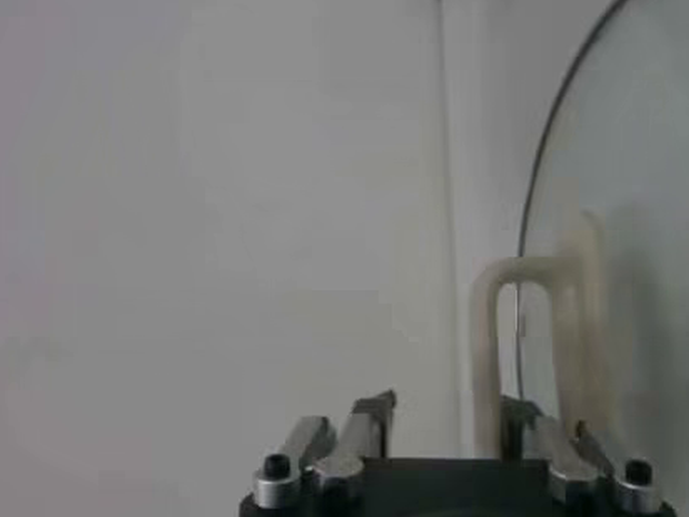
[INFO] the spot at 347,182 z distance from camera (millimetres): 548
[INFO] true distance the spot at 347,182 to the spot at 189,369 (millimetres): 230
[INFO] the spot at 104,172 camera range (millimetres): 549
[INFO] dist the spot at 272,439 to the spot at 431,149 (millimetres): 319
